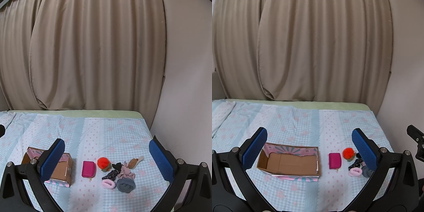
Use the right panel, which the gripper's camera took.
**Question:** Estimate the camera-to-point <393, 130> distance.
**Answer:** Relative to the camera, point <393, 130> sits at a depth of 740 mm.

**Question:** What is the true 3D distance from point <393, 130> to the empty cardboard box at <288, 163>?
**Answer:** The vector from point <393, 130> to the empty cardboard box at <288, 163> has a length of 918 mm.

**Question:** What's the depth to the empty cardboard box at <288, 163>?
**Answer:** Relative to the camera, the empty cardboard box at <288, 163> sits at a depth of 504 mm.

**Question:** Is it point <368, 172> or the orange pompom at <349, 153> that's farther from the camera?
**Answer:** Of the pair point <368, 172> and the orange pompom at <349, 153>, the one farther out is the orange pompom at <349, 153>.

